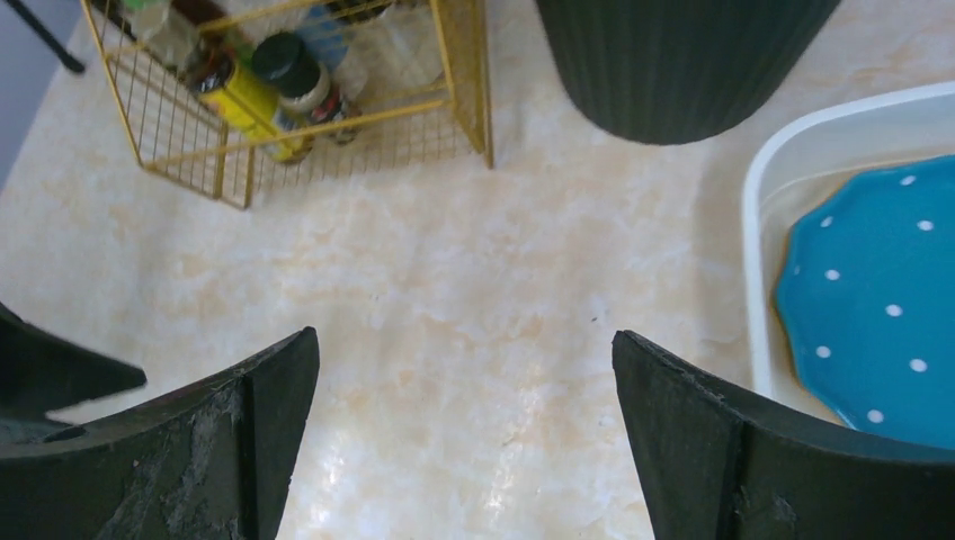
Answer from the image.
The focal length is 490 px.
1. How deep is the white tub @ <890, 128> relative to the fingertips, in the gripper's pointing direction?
177 mm more.
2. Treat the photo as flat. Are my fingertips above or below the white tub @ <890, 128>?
In the photo, the fingertips are below the white tub @ <890, 128>.
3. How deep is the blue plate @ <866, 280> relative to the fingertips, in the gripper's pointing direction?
111 mm more.
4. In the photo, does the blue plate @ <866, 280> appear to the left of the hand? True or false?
False.
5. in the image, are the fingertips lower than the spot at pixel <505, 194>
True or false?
True.
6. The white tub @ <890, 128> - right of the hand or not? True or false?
True.
